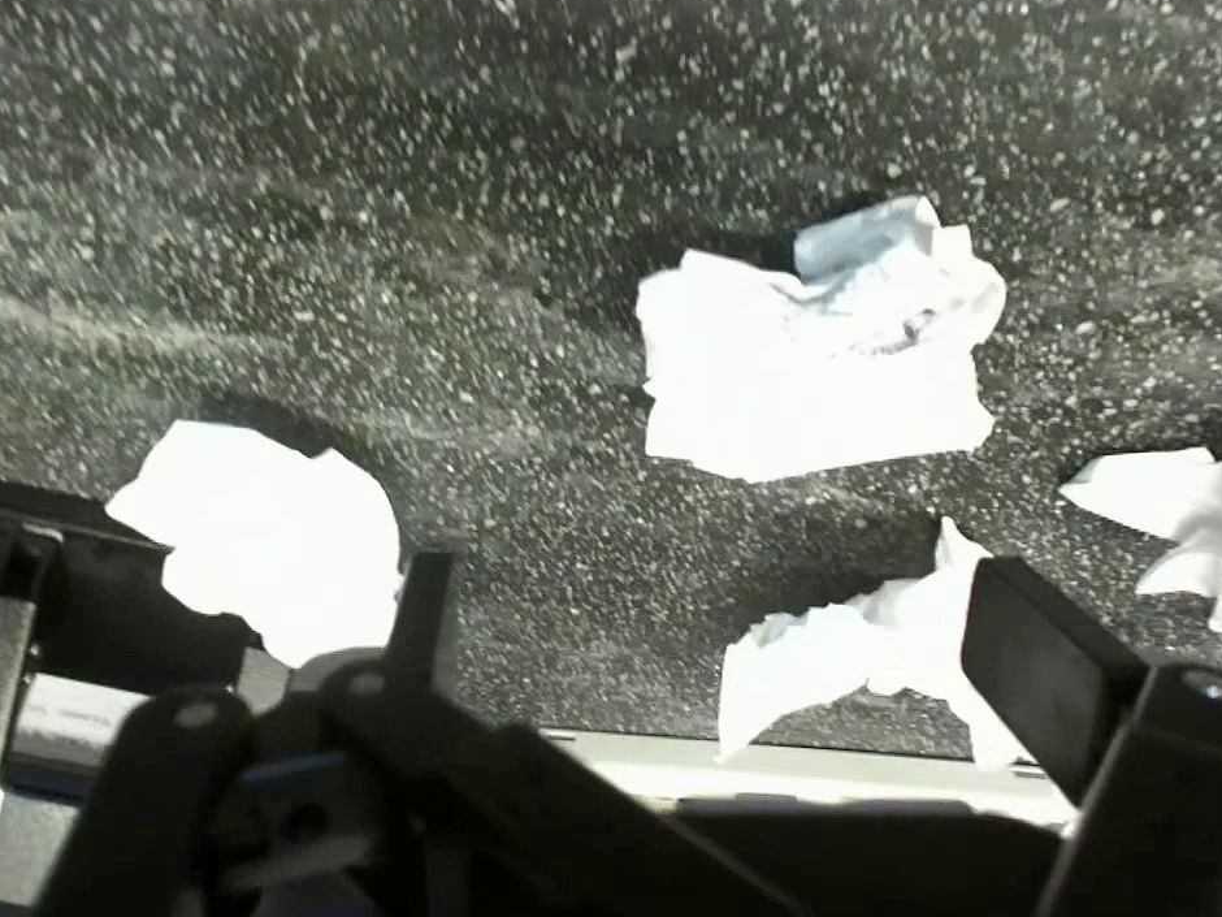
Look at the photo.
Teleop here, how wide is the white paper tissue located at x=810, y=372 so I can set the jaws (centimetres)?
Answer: 9.9 centimetres.
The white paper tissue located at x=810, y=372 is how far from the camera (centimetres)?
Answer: 28.6 centimetres.
